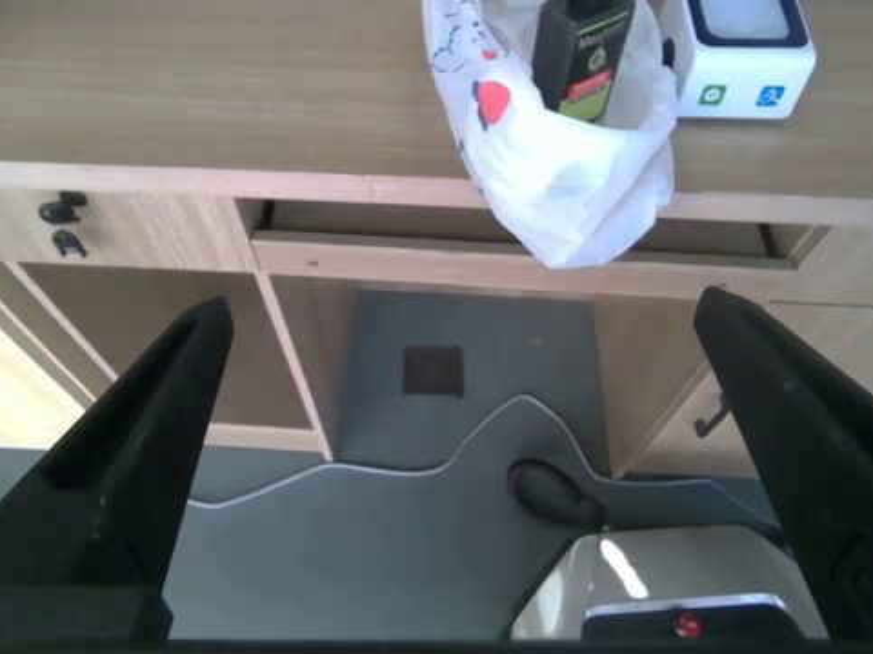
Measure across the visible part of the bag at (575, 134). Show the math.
Real size ≈ 14.0 cm
Opposite edges: (455, 134), (668, 134)
Apparent size = 668 - 455 = 213 px
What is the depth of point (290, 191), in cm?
47.1
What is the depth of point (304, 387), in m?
0.831
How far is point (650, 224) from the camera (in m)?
0.412
